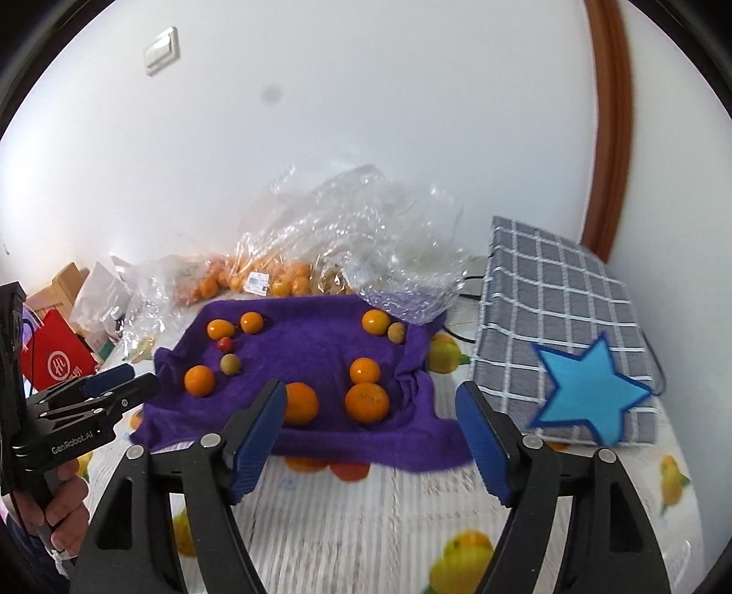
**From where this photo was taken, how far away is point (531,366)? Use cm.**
26.9 cm

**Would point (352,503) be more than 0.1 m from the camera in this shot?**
yes

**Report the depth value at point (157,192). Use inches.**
18.1 in

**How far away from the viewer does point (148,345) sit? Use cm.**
38.2 cm

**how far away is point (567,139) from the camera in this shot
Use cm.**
34.7 cm

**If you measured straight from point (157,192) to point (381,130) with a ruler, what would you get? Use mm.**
504 mm

